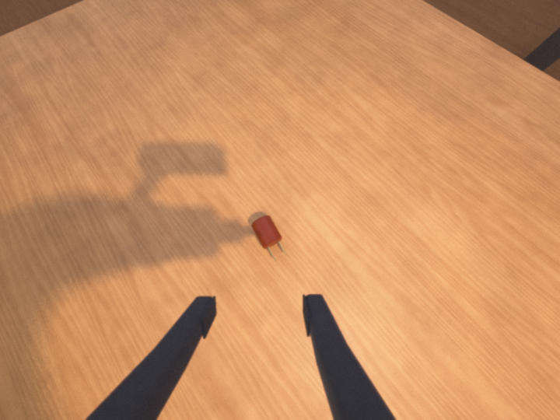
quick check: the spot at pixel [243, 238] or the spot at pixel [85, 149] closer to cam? spot at pixel [243, 238]
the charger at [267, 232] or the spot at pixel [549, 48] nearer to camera charger at [267, 232]
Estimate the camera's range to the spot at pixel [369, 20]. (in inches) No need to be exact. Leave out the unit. 14
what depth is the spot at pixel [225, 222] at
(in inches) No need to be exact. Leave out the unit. 10
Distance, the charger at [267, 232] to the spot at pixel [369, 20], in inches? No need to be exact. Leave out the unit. 17
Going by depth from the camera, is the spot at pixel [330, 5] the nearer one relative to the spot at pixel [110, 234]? no
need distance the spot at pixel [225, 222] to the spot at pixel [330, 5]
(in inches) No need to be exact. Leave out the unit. 17
